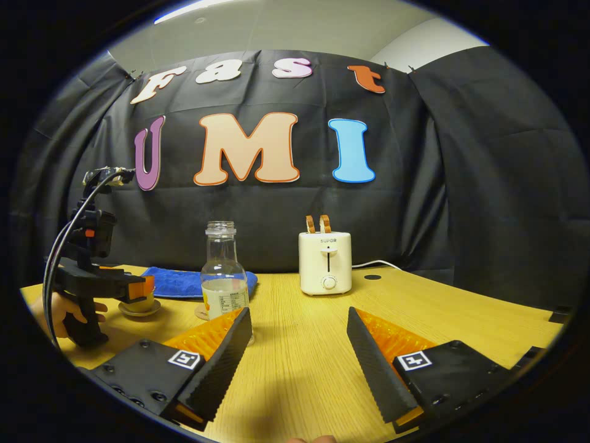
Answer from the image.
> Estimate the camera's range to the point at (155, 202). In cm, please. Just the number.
59.8
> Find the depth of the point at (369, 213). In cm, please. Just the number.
62.9
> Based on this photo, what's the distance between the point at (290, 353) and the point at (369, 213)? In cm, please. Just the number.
55.2
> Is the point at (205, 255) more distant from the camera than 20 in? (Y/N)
Y.
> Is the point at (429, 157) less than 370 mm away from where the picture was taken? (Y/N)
N.
